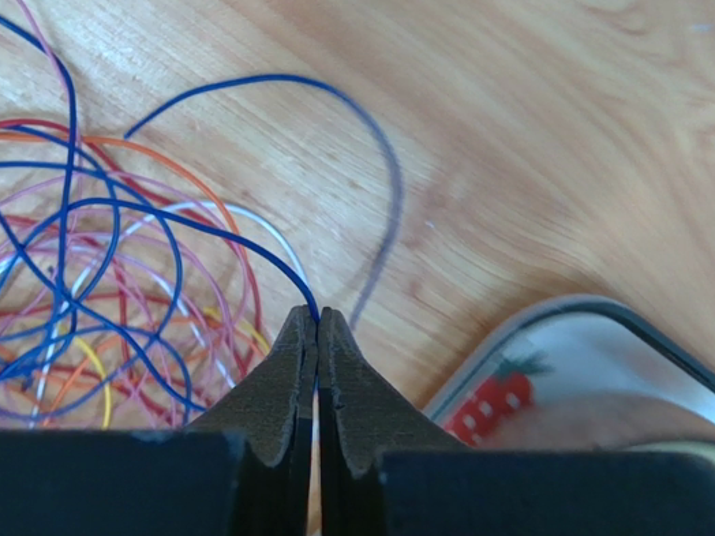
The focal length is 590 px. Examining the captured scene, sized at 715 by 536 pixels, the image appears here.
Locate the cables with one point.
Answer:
(45,287)

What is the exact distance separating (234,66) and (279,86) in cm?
1.6

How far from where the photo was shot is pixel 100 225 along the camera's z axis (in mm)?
197

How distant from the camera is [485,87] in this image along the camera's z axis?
208 mm

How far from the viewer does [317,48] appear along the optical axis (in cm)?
19.0

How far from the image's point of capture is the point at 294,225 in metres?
0.214

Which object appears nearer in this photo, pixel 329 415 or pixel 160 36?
pixel 329 415

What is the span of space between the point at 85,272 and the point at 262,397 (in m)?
0.141

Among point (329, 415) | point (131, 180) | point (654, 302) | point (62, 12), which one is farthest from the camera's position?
point (654, 302)

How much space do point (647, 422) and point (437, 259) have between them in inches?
3.62

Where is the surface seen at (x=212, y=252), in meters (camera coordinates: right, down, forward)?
(-0.053, -0.006, 0.211)

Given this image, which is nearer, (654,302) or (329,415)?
(329,415)

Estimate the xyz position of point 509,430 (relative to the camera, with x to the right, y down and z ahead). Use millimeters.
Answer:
(59, 63, 236)

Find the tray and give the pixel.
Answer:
[569, 351]

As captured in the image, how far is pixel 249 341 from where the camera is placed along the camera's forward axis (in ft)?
0.748

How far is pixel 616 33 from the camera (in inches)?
8.30

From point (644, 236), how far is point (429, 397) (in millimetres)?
112

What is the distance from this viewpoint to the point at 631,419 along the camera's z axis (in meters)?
0.211

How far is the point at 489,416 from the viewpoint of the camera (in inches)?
10.53
